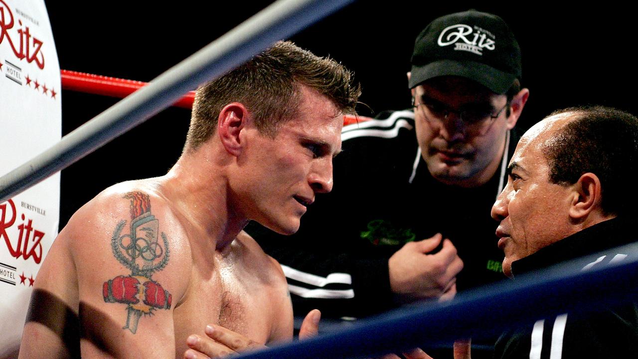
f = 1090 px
Question: Quick one: depth of the eyeglasses? (Unit: m) Number only.
Answer: 1.9

Question: distance from camera to the black baseball cap near (467, 50)? (Unit: m) Number only.
Answer: 1.9

